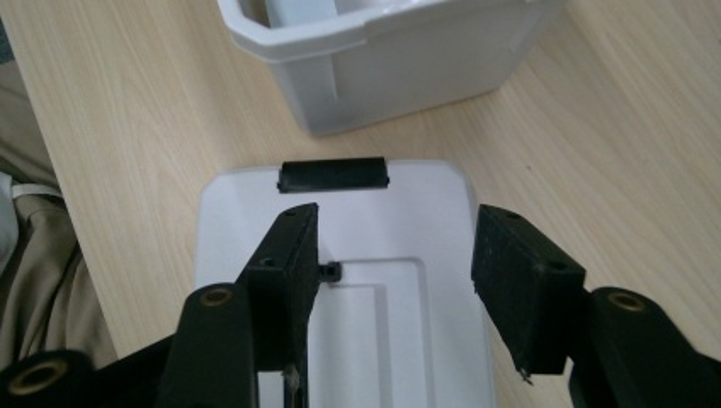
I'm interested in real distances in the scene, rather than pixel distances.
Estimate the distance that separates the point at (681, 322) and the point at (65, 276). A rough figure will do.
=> 0.50m
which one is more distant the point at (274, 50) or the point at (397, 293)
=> The point at (397, 293)
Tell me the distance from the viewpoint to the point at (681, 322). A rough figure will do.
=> 0.25m
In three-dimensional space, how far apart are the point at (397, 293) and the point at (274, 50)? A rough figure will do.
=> 0.15m
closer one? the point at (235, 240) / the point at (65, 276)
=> The point at (235, 240)
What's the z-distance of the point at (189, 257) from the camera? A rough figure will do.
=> 0.25m
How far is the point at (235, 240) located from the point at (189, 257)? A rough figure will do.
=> 0.05m
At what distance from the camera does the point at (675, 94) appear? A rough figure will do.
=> 0.28m
